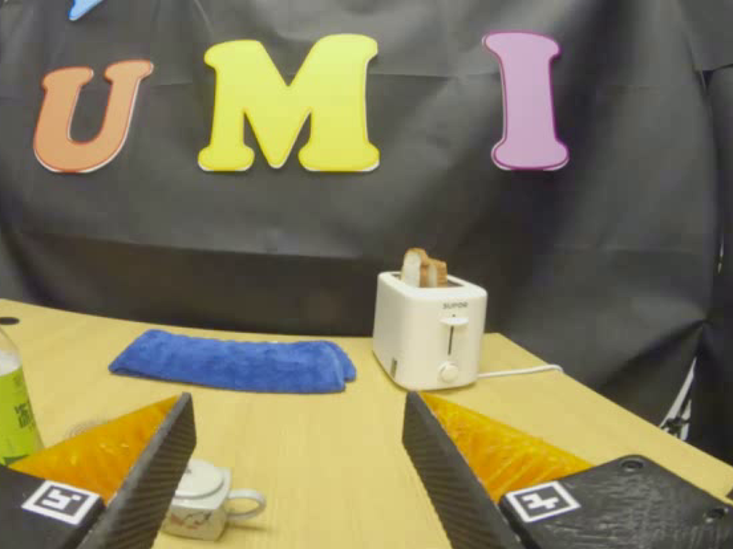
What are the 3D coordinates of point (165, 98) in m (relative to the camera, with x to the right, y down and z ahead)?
(-0.416, -0.425, 0.788)

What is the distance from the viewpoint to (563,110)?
0.72 m

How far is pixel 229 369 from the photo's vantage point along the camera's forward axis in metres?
0.62

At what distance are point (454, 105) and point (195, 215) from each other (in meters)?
0.56

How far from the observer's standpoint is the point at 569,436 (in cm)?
43.7

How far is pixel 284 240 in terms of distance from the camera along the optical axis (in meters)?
0.81

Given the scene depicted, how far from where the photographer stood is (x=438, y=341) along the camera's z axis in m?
0.58

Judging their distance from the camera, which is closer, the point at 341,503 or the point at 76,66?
the point at 341,503

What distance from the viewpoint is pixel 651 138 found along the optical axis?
0.69m

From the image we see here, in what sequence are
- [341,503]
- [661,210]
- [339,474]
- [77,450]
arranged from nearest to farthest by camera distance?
1. [77,450]
2. [341,503]
3. [339,474]
4. [661,210]

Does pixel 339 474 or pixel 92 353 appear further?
pixel 92 353

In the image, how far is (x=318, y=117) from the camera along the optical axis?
781mm

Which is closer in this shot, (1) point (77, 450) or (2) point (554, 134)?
(1) point (77, 450)

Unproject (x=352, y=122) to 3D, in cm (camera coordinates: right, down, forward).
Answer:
(-1.8, -32.3, 77.8)

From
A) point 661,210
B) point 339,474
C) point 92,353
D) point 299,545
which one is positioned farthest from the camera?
point 661,210

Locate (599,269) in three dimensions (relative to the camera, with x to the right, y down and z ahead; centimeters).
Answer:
(45.6, -0.2, 76.7)

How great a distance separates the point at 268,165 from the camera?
79.9cm

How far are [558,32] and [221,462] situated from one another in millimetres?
975

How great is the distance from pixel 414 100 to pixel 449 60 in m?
0.12

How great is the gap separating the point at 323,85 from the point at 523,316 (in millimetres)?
646

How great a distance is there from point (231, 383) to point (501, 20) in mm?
895

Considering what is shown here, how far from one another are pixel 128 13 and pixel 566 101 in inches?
40.01

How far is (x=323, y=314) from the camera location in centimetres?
85.2
